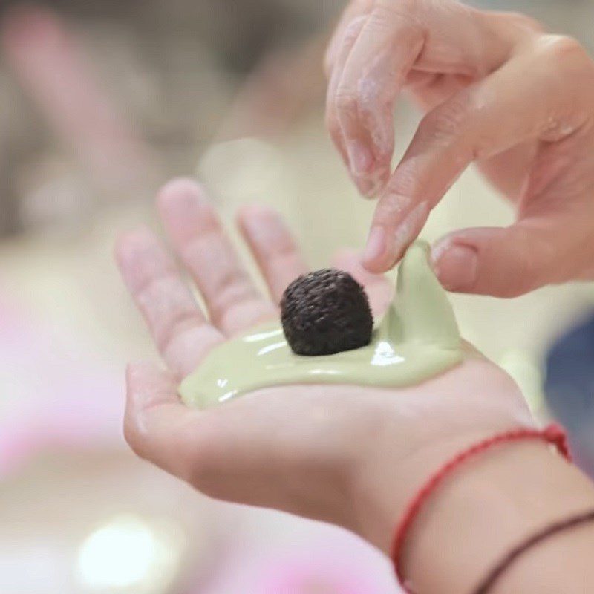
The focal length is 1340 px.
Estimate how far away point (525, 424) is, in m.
0.388
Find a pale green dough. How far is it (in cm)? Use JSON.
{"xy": [376, 364], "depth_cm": 40.4}
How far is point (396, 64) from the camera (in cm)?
43.1
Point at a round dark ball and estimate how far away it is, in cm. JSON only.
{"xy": [326, 313], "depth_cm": 42.0}
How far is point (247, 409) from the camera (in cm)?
39.6
